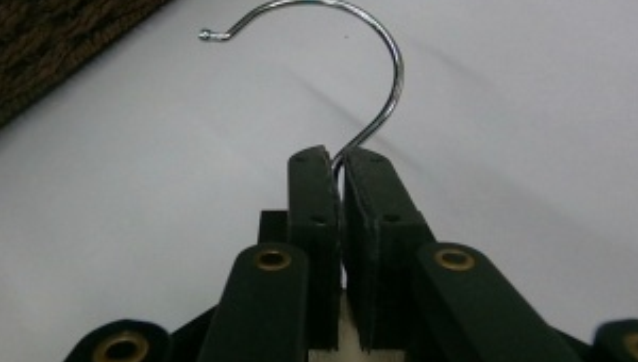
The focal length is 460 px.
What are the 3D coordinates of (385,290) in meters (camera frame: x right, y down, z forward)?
(0.011, 0.018, 0.080)

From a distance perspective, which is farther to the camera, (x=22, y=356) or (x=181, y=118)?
(x=181, y=118)

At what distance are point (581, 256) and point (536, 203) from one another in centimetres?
1.8

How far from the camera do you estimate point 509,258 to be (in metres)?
0.134

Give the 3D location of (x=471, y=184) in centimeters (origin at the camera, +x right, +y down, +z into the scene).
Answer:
(4.7, 0.1, 14.4)

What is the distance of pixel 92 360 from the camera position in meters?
0.054

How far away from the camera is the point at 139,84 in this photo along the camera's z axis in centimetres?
18.1

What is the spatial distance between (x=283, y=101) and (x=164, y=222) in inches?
2.34

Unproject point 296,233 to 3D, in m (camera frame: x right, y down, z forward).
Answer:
(-0.004, 0.009, 0.078)

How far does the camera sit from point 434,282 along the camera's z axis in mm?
67

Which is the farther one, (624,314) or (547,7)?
(547,7)

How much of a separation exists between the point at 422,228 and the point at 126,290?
4.19 inches

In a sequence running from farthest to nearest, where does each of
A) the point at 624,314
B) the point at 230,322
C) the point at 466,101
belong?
the point at 466,101 → the point at 624,314 → the point at 230,322

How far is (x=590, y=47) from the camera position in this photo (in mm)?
158

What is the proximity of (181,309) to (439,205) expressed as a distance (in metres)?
0.084

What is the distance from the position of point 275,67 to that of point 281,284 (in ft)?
0.406

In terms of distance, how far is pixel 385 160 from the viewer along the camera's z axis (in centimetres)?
10.4

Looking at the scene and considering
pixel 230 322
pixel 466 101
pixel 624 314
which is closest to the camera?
pixel 230 322

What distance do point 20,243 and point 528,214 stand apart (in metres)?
0.168

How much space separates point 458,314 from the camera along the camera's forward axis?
0.060 meters

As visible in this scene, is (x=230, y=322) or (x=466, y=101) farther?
(x=466, y=101)

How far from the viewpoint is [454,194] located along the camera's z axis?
0.144 m

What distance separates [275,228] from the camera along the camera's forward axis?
0.088 m
